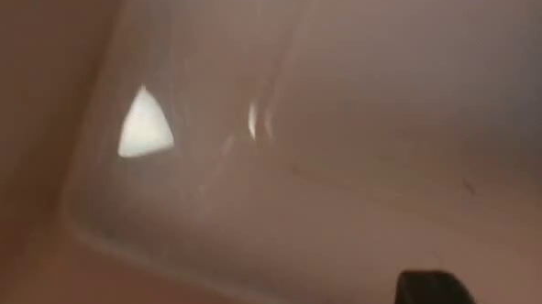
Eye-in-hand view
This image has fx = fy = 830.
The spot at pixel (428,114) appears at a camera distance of 18.4 cm.
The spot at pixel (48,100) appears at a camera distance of 14.8 cm.
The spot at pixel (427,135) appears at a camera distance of 18.5 cm.
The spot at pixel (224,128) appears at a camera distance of 18.2 cm.
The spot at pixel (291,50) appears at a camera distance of 17.8 cm.
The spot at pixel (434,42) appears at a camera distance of 18.0 cm.
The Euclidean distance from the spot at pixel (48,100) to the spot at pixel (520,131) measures 10.2 cm.
